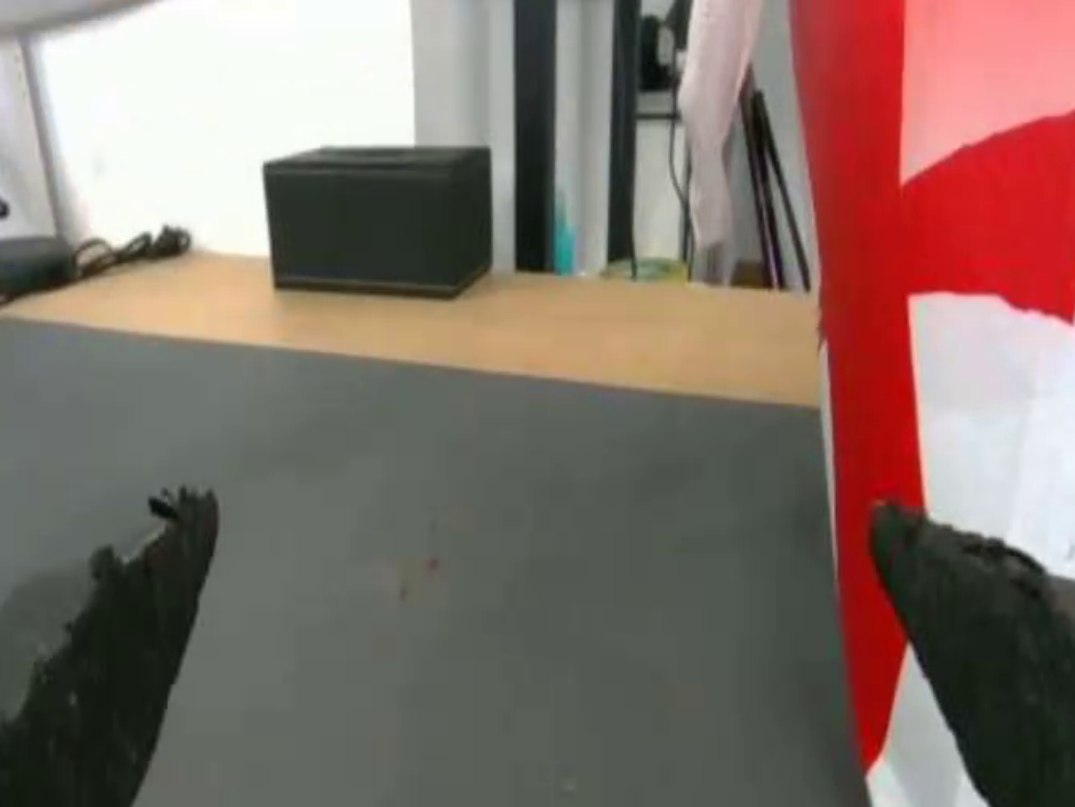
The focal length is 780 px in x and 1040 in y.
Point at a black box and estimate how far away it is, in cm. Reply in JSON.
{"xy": [391, 220], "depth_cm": 74.8}
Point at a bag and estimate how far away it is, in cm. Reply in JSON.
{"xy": [1024, 106], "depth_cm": 16.5}
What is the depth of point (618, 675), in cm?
31.8
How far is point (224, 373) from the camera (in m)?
0.614
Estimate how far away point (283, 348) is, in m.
0.663
